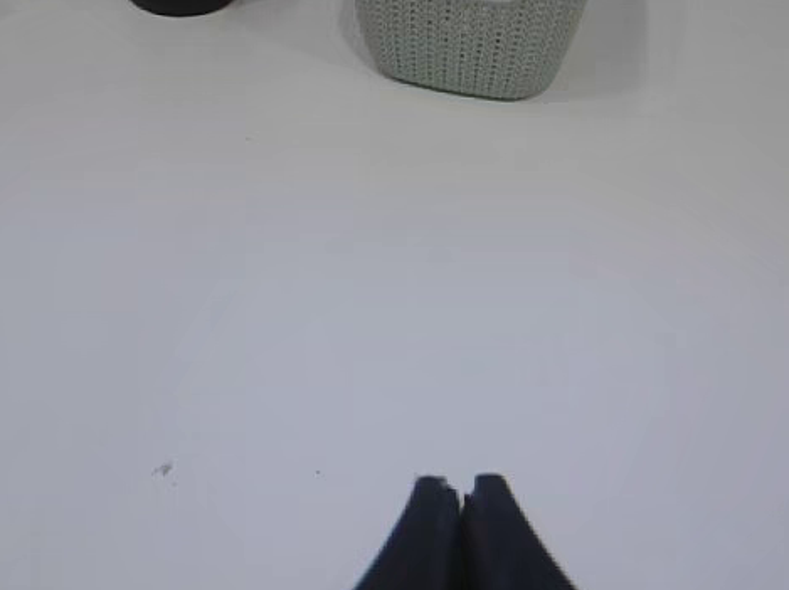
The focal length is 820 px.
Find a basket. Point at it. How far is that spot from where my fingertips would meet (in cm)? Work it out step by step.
Where the fingertips would meet: at (456, 500), depth ≈ 12.1 cm
Basket: at (429, 36), depth ≈ 50.7 cm
Ahead = object depth - fingertip depth = 50.7 - 12.1 = 38.6 cm
Right of the fingertips ≈ -2.0 cm
Down from the fingertips ≈ -20.4 cm
Distance = √(ahead² + right² + down²) = √(38.6² + (-2.0)² + (-20.4)²) = 43.7 cm
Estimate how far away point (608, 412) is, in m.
0.393
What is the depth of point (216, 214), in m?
0.453
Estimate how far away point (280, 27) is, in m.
0.571
